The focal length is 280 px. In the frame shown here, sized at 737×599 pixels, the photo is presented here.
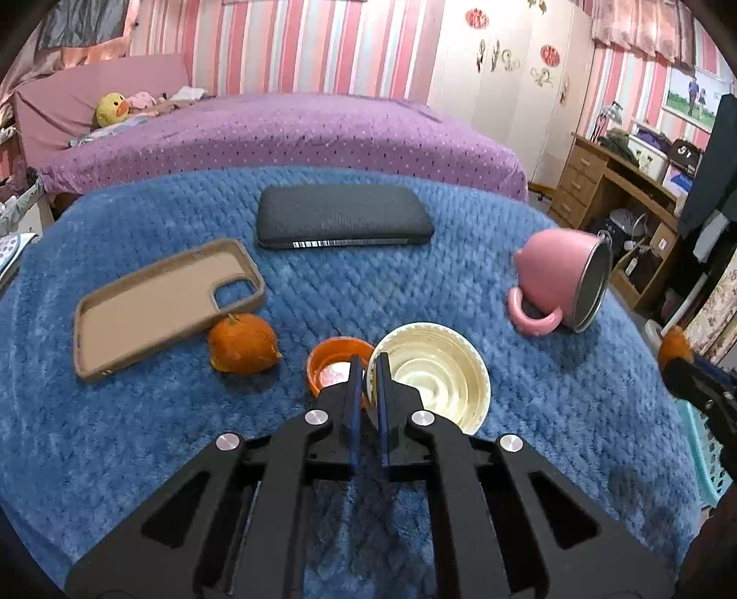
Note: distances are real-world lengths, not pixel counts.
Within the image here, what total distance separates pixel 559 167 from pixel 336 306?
2.960 m

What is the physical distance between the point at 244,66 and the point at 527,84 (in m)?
2.476

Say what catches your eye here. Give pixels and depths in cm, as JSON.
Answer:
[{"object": "small orange cap", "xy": [329, 361], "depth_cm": 14.7}, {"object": "tan phone case", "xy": [166, 300], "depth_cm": 15.6}, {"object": "black phone", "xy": [343, 221], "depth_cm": 22.8}, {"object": "cream plastic lid", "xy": [438, 373], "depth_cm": 13.2}, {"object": "pink mug", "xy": [553, 281], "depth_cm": 17.4}]

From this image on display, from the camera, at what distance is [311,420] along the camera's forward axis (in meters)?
0.074

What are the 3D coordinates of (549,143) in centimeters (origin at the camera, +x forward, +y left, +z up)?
(195.7, -166.1, 137.2)

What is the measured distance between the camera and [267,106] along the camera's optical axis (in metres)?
1.023

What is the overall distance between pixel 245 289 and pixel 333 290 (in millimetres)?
60

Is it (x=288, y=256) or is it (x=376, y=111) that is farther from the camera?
(x=376, y=111)

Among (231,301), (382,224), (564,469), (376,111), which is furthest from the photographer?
(376,111)

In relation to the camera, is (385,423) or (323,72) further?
(323,72)

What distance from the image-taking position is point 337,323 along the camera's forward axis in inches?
6.75

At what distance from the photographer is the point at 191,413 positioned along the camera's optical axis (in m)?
0.113

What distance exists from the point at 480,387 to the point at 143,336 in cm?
19.3

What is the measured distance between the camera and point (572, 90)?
5.135 ft

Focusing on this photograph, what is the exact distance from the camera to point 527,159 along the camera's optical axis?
2.077 meters

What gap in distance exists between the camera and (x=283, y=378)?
139mm

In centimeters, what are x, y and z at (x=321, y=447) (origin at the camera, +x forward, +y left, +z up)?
(6.8, 1.3, -4.1)

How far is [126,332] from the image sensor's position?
13.1 centimetres
